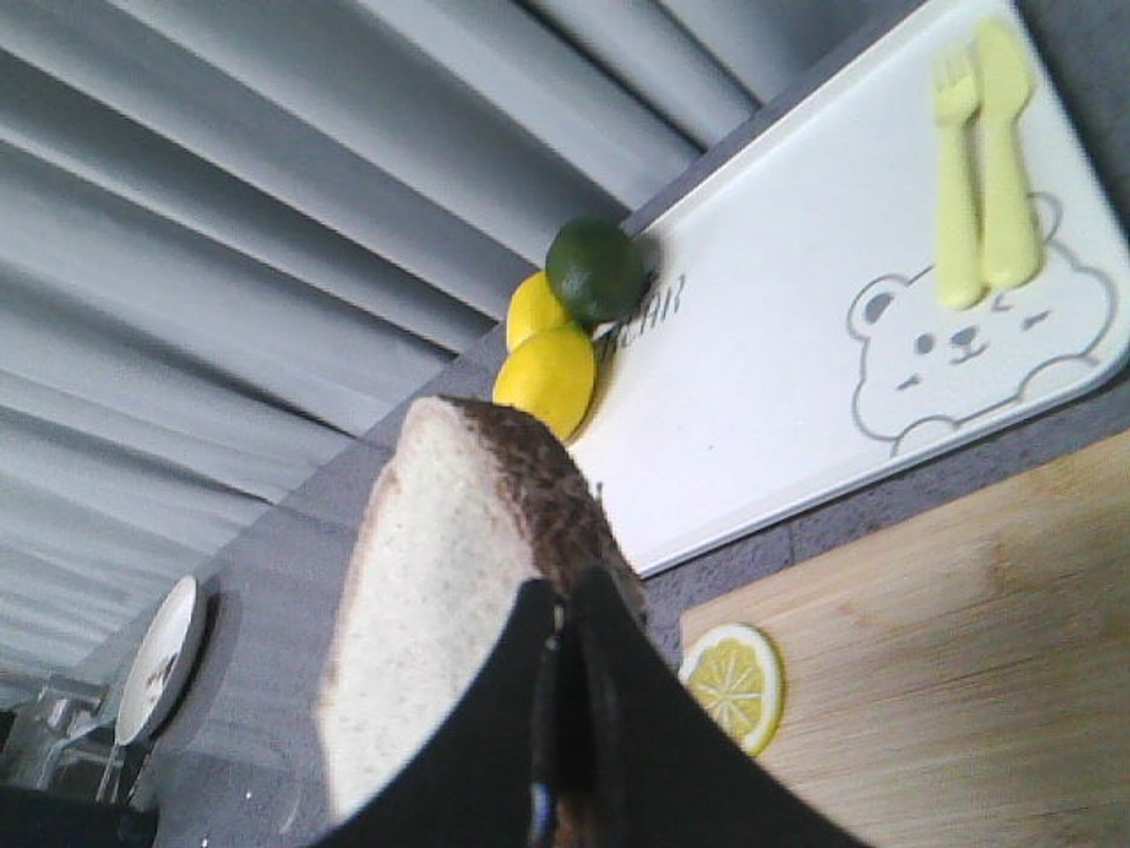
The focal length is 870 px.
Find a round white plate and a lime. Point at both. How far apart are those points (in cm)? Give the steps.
Round white plate: pixel (163, 663), depth ≈ 113.2 cm
Lime: pixel (594, 265), depth ≈ 56.2 cm
Gap across the image ≈ 68.2 cm
Depth gap = 113.2 - 56.2 = 57.0 cm
Distance = √(gap across the image² + depth gap²) = √(68.2² + 57.0²) = 88.9 cm
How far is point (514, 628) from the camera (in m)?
0.10
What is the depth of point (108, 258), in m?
0.74
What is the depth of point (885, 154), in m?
0.46
